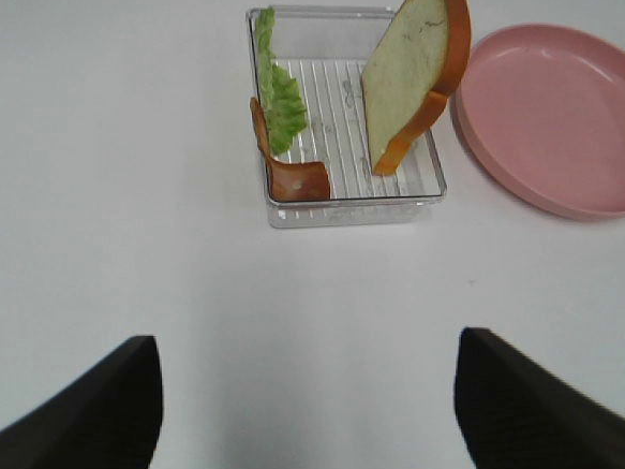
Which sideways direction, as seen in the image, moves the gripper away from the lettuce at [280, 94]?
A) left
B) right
B

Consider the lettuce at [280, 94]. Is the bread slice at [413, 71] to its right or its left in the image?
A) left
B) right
B

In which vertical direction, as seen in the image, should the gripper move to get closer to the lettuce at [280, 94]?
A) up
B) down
A

